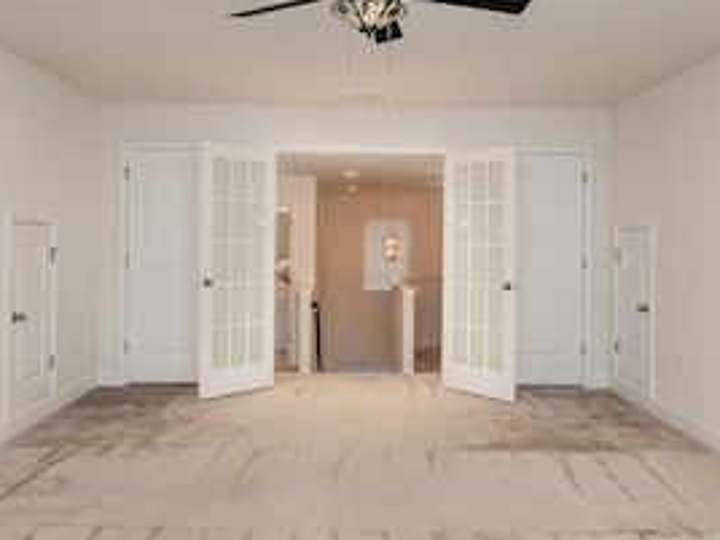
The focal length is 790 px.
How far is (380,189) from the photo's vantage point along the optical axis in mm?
13493

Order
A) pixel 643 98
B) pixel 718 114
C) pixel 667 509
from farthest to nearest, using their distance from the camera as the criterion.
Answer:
1. pixel 643 98
2. pixel 718 114
3. pixel 667 509

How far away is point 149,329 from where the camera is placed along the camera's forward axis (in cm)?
678

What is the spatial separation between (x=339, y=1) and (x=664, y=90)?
3.58m

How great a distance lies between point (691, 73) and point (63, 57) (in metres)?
4.13

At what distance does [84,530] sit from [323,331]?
35.5 ft

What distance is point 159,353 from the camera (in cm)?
678

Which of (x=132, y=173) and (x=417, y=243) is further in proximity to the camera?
(x=417, y=243)

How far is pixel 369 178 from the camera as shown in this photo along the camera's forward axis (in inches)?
445

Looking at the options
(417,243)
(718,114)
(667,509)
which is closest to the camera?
(667,509)

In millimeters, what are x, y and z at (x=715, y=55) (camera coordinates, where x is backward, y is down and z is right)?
(-4785, -1328, 2190)

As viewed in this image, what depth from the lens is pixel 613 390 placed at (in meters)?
6.66

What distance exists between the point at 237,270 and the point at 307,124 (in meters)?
1.38

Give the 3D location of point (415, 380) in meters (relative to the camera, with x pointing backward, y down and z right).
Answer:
(-7.05, 0.97, 0.49)

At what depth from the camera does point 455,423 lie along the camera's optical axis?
551cm

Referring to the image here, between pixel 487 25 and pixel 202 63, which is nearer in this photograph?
pixel 487 25

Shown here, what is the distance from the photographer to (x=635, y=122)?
20.3ft

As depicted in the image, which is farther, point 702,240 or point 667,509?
point 702,240

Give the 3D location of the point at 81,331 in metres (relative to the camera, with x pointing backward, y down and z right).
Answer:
(-6.27, 0.48, -2.21)

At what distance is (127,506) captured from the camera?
3762 mm

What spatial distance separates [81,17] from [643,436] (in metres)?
4.23

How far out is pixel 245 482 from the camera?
4.15 meters

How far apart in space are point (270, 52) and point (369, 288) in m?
10.3
